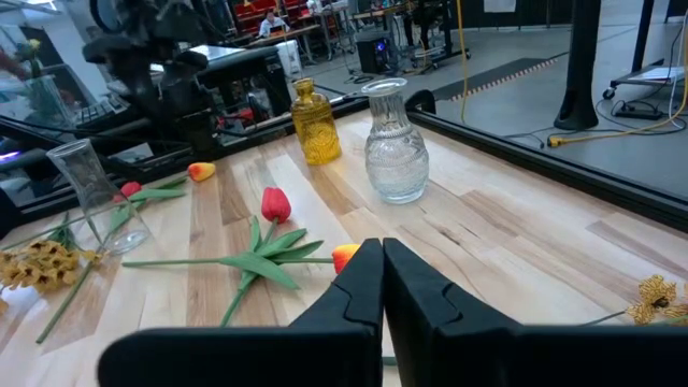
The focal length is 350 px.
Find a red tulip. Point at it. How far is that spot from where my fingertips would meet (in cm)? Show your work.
Where the fingertips would meet: at (383, 254), depth ≈ 10.9 cm
Red tulip: at (275, 209), depth ≈ 40.7 cm
Ahead = object depth − fingertip depth = 40.7 − 10.9 = 29.8 cm
Right of the fingertips ≈ -9.7 cm
Down from the fingertips ≈ -0.2 cm
Total distance = √(ahead² + right² + down²) = √(29.8² + (-9.7)² + (-0.2)²) = 31.3 cm
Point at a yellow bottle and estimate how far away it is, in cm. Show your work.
Position in the image: (312, 109)
Opposite edges: (303, 78), (323, 162)
Span in pixels = √((323 − 303)² + (162 − 78)²) = 86 px
True span ≈ 13.2 cm
Distance from the camera = focal length × true span / span in pixels = 350 × 13.2 / 86 = 53.7 cm
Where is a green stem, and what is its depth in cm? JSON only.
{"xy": [89, 264], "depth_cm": 43.4}
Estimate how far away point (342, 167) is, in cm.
53.2
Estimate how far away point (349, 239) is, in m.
0.37
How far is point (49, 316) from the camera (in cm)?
36.1
